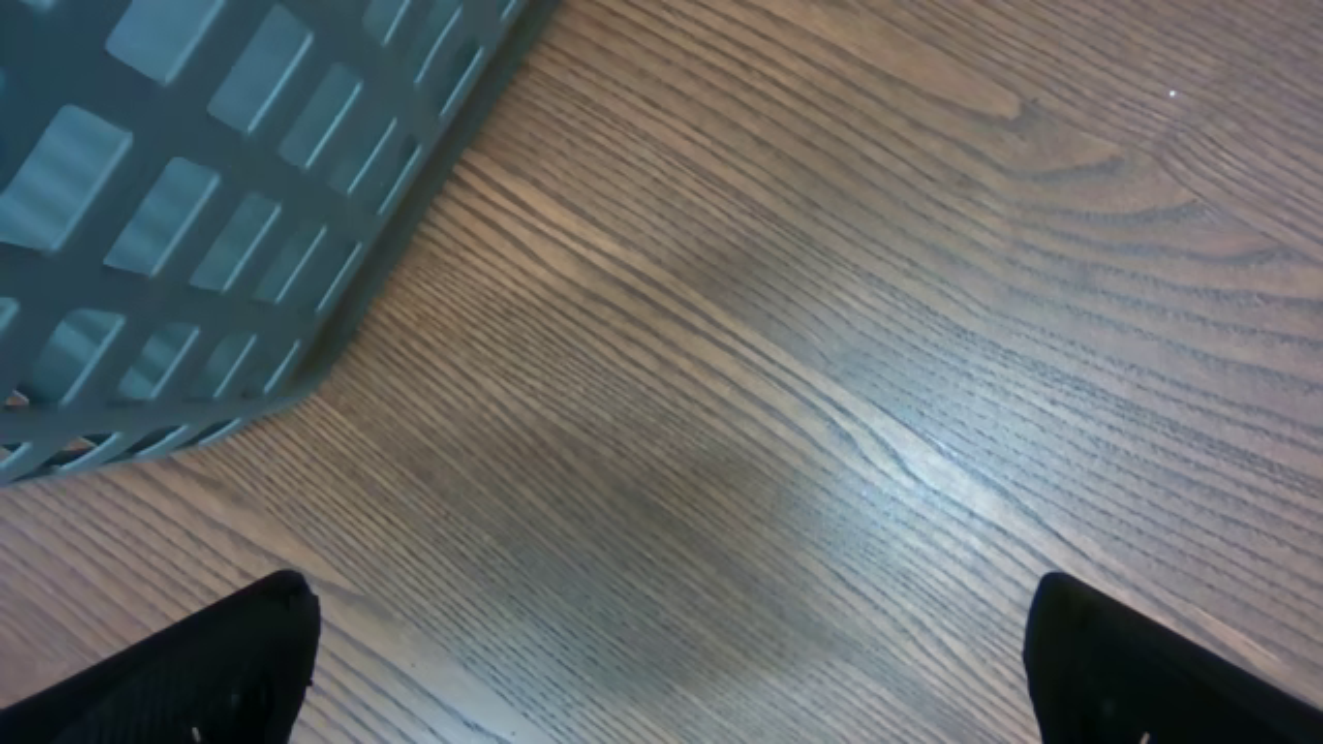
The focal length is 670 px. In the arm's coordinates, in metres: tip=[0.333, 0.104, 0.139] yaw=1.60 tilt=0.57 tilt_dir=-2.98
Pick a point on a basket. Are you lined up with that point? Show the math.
Basket: pixel (236, 133)
Going straight down, the gripper lands at: (696, 511)
Offset right in the image ≈ -0.092 m
Offset up in the image ≈ 0.088 m
Image right, in the arm's axes = (cos(yaw), sin(yaw)) = (cos(1.60), sin(1.60)) = (-0.029, 1.000)
Image up, in the arm's axes = (-sin(yaw), cos(yaw)) = (-1.000, -0.029)
Move = offset right × image right + offset up × image up = -0.092 × (-0.029, 1.000) + 0.088 × (-1.000, -0.029) = (-0.085, -0.095) m
Goal = tip + move = (0.333, 0.104) + (-0.085, -0.095) = (0.248, 0.009) m
Distance to move = √((-0.085)² + (-0.095)²) = 0.127 m
Lined up (within 0.02 m)? 0.127 ≥ 0.02, so no
